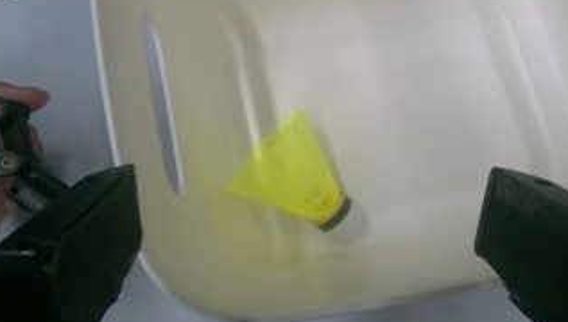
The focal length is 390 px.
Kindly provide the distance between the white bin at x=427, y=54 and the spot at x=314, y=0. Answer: Roughly 8.8 cm.
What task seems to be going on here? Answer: Picking up or placing a shuttlecock in a bin
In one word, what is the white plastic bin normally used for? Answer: Storage
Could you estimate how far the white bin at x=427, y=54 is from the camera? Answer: Roughly 27.3 cm.
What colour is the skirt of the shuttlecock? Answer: Bright yellow
